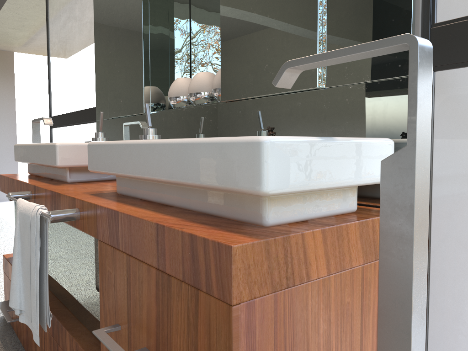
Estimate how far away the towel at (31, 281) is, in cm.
116.9
